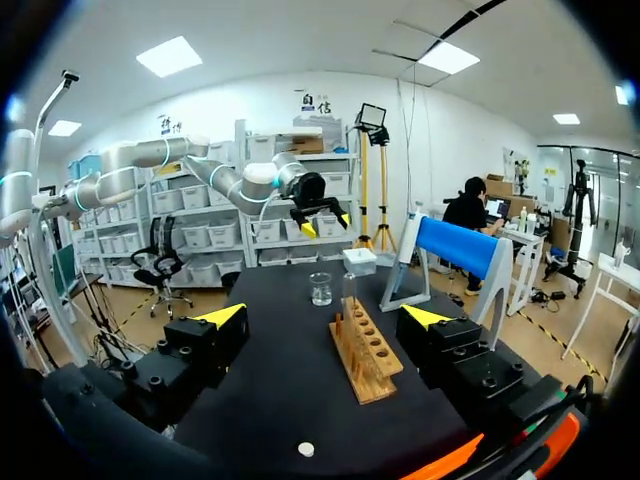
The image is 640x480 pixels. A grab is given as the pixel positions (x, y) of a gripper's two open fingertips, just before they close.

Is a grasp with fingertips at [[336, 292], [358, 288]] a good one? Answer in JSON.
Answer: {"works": true}

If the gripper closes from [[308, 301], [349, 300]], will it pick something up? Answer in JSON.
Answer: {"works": false, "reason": "misses"}

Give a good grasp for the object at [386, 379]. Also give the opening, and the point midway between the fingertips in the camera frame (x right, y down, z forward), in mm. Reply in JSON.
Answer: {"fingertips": [[329, 292], [367, 288]], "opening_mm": 62, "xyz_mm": [39, 91, 330]}

